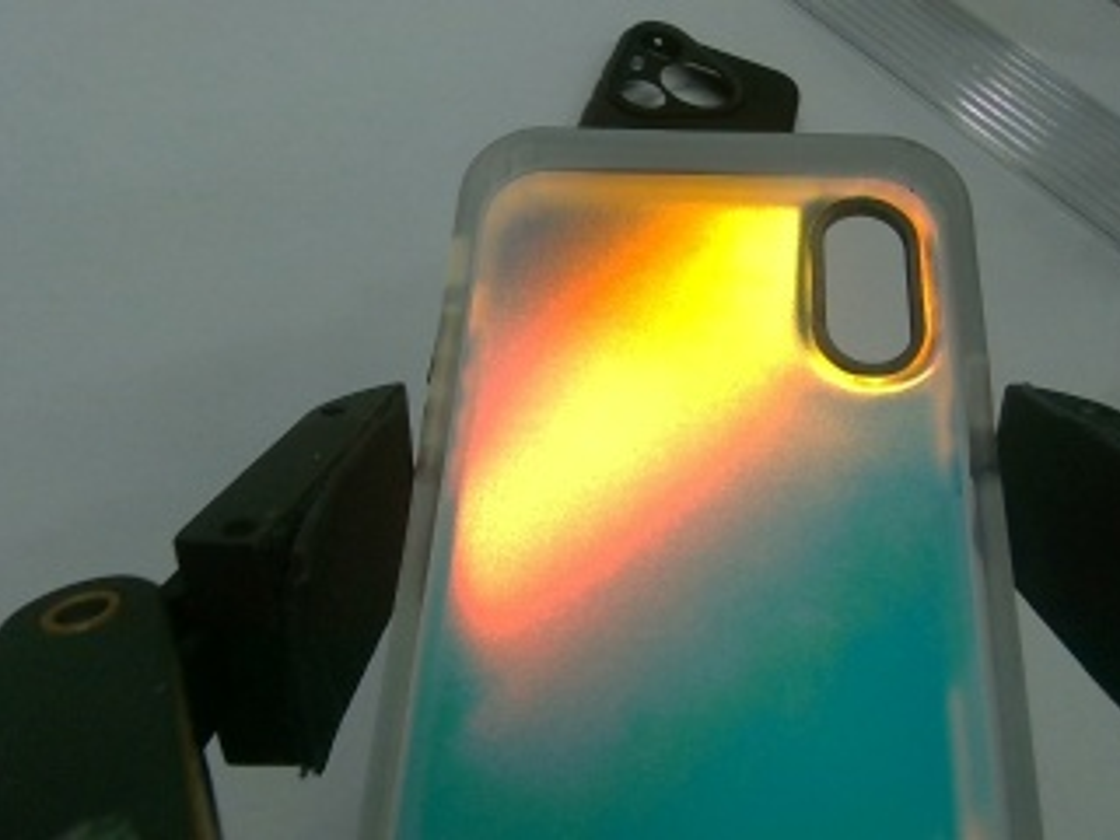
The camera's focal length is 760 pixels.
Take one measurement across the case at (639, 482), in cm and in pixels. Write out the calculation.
Real span ≈ 6.5 cm
Edge pixels: (418, 482), (995, 482)
Apparent span = 995 - 418 = 577 px
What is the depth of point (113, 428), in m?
0.187
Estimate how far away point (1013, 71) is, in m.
0.369
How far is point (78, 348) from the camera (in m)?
0.196
